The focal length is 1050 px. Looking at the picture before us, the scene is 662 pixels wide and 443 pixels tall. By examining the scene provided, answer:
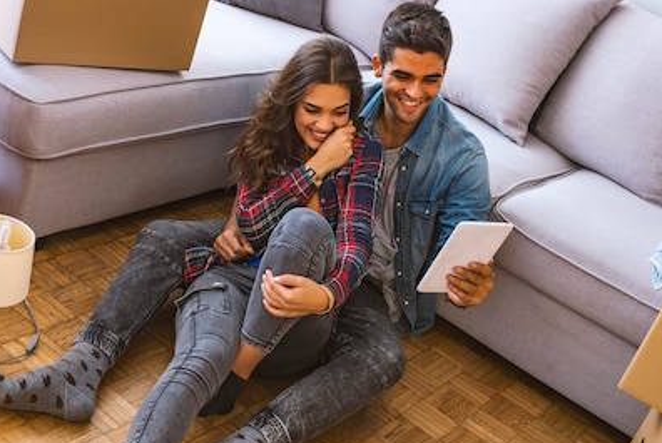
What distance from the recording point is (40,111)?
2065 millimetres

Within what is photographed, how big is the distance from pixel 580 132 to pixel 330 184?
910 mm

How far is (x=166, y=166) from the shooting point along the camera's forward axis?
2445 mm

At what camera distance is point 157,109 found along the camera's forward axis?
2.30m

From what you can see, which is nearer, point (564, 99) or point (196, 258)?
point (196, 258)

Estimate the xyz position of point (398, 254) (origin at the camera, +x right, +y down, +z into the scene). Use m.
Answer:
(0.14, 0.07, 2.20)

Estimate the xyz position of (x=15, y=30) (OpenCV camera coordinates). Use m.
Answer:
(-0.63, -0.38, 2.09)

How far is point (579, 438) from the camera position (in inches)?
91.9

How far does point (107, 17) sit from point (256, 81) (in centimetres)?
50

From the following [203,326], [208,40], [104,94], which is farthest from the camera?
[208,40]

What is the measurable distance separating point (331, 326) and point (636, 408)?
0.72 m

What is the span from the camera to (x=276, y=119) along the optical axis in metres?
2.03

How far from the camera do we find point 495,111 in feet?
8.88

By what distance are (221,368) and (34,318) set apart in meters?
0.45

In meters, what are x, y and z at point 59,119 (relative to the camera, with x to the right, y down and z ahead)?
(-0.55, -0.21, 2.10)

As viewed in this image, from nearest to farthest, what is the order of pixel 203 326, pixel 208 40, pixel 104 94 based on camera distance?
pixel 203 326 → pixel 104 94 → pixel 208 40

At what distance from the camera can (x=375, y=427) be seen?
213 cm

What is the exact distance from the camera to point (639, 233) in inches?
94.5

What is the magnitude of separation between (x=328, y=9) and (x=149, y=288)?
1.33 m

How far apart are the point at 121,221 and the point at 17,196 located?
0.40m

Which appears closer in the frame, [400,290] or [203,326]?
[203,326]

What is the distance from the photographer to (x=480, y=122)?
275 centimetres
